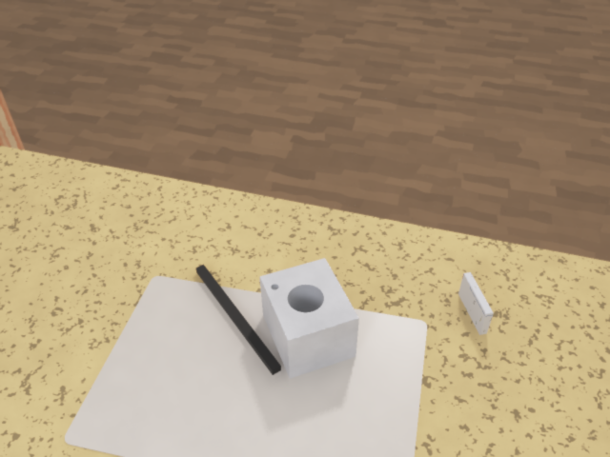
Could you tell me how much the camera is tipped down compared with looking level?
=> 43°.
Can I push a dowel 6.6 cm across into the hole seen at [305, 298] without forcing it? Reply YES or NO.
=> NO.
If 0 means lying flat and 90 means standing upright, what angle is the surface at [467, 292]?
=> 89°.
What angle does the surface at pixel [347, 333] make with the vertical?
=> 0°.
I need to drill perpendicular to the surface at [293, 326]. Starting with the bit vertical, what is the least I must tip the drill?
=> 0°.
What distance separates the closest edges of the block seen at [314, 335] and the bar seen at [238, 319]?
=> 0.5 cm.
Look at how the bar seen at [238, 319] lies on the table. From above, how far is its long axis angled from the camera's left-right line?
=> 56°.
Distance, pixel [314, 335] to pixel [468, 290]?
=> 22.2 cm.
